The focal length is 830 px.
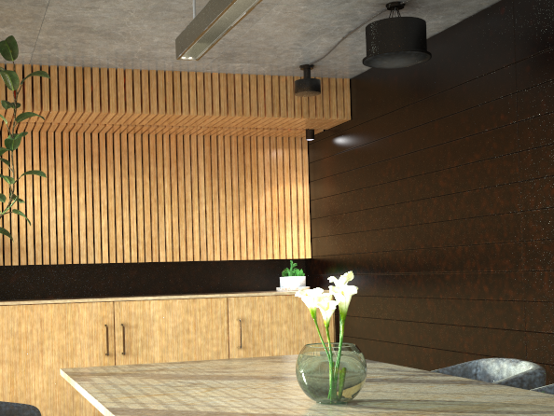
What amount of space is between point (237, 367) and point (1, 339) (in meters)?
3.91

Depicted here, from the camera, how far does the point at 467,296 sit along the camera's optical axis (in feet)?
22.6

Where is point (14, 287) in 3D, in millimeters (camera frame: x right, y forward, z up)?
(-2829, 8691, -856)

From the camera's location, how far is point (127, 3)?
612 centimetres

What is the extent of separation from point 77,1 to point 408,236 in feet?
11.9

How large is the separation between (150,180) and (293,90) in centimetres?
188

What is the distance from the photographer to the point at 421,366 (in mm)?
7523

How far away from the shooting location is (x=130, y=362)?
8282 mm

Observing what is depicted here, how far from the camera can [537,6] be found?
6.14m

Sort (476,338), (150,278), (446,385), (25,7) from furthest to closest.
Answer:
(150,278) > (476,338) > (25,7) > (446,385)

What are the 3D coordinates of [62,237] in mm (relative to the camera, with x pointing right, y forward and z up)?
(-2299, 8736, -312)

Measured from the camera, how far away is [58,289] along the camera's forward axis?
8.87 metres

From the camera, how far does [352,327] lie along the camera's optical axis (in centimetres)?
880

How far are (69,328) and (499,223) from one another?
423cm

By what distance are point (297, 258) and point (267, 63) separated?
2733 mm

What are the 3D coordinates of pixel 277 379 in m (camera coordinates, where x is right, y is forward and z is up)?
(0.00, 4.23, -0.88)

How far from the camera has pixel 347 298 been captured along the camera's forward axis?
3.44 m

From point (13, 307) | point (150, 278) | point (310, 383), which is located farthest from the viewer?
point (150, 278)

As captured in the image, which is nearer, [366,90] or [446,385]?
[446,385]

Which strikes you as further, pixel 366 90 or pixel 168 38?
pixel 366 90

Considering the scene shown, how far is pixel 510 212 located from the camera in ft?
20.9

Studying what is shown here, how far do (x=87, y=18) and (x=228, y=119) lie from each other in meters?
2.40
